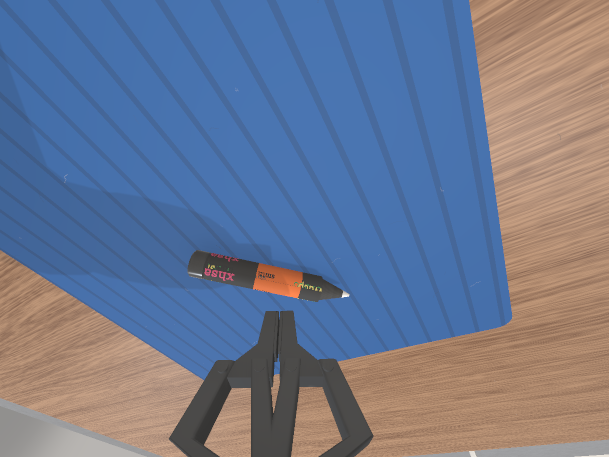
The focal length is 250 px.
Relative to the camera, the marker seen at (261, 277) sits at a depth of 0.132 m.
From where the picture was taken, the spot at (417, 187) is about 0.112 m away.
From where the picture was taken, the spot at (271, 23) is about 0.079 m away.
Relative to the camera, the spot at (253, 285) sits at a depth of 0.133 m.
The spot at (276, 269) sits 0.137 m from the camera.
Measured from the camera, the farther of the spot at (400, 410) and the spot at (505, 224) is the spot at (400, 410).
